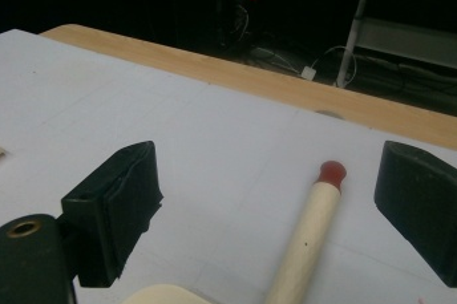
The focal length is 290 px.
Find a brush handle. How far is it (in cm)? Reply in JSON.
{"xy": [290, 284], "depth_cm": 17.3}
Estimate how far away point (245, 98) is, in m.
0.349
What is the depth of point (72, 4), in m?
1.235
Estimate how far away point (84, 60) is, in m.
0.415
